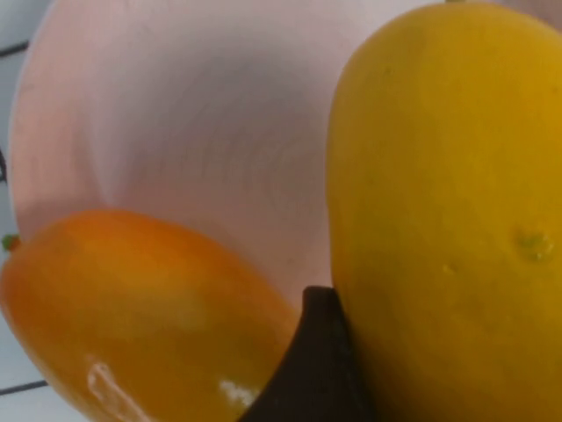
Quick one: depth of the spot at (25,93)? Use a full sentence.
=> Seen from the camera, the spot at (25,93) lies at a depth of 166mm.
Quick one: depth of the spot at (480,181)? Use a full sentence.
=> Seen from the camera, the spot at (480,181) lies at a depth of 81mm.
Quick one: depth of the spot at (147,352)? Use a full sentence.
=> Seen from the camera, the spot at (147,352) lies at a depth of 129mm.
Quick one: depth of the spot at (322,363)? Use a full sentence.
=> Seen from the camera, the spot at (322,363) lies at a depth of 84mm.
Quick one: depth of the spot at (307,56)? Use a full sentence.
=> Seen from the camera, the spot at (307,56) lies at a depth of 172mm.
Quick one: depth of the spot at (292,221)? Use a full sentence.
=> Seen from the camera, the spot at (292,221) lies at a depth of 184mm.
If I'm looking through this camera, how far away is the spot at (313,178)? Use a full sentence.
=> From the look of it, the spot at (313,178) is 180mm from the camera.
